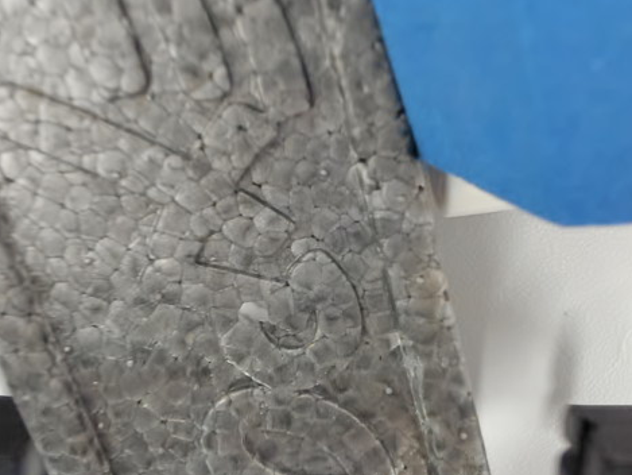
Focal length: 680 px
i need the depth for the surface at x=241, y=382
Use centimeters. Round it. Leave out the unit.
8
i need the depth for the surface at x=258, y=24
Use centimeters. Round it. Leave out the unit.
7
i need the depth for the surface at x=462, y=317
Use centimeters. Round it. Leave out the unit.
11
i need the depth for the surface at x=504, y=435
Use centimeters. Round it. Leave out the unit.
11
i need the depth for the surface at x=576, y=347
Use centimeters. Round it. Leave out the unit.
11
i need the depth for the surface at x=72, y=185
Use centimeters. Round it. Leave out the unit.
7
